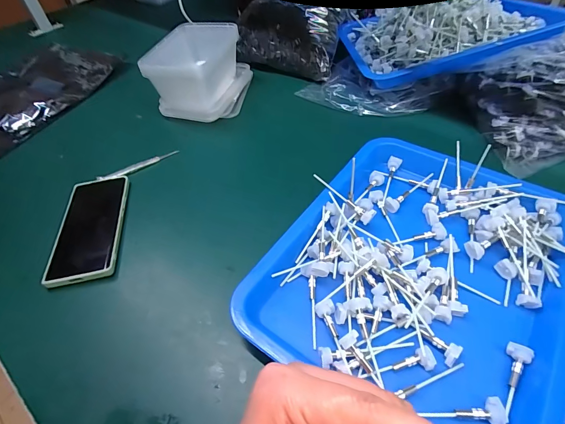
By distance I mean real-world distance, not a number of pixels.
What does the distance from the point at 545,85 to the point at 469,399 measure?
1.301ft

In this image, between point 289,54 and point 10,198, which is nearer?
point 10,198

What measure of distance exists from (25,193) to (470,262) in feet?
1.749

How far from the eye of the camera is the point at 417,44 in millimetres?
520

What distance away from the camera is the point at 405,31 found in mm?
539

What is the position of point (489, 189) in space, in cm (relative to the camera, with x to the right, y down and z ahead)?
(24.2, -2.7, 38.1)

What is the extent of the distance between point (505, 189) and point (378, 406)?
34.6cm

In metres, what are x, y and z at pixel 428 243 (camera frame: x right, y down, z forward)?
(0.162, 0.035, 0.362)

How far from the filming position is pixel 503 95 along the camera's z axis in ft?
1.516

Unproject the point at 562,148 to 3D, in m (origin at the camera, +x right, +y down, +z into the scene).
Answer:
(0.371, -0.084, 0.430)

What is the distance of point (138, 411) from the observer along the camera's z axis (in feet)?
0.881

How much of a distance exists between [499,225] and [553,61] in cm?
26.5

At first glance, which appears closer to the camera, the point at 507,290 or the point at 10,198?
the point at 507,290

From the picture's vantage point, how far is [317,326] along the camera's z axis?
30.9cm

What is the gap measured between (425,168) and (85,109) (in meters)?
0.544

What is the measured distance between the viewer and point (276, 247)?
339 mm

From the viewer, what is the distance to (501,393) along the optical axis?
26.3cm

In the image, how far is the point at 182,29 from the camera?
1.869ft

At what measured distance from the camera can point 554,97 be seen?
1.390 ft

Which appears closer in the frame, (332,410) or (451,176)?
(332,410)

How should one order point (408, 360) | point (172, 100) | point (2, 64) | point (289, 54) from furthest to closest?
point (2, 64)
point (289, 54)
point (172, 100)
point (408, 360)

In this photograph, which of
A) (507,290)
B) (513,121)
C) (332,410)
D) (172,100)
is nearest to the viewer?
(332,410)

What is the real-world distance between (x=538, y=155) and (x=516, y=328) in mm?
269
